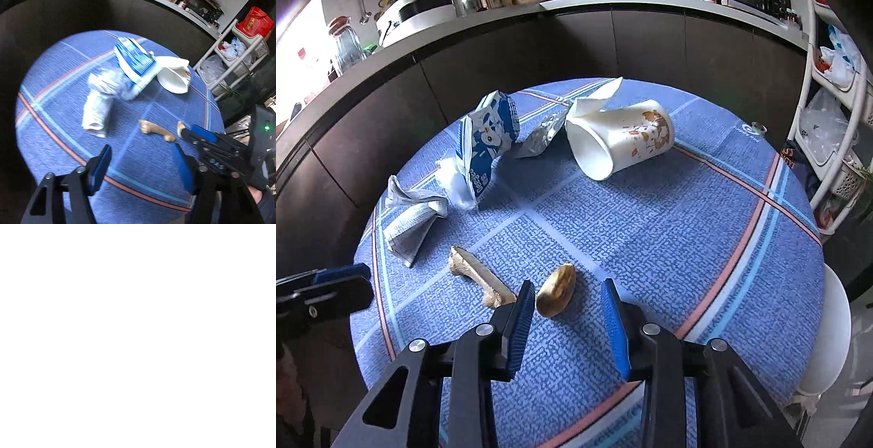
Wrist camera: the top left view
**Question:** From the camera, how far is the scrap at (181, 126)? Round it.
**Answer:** Close to 22 cm.

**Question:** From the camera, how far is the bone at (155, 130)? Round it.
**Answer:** Close to 19 cm.

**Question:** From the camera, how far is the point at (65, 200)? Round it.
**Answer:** Close to 9 cm.

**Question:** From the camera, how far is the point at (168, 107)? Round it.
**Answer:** Close to 25 cm.

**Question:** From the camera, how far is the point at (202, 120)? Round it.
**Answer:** Close to 28 cm.

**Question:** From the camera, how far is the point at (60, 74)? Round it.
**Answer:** Close to 18 cm.

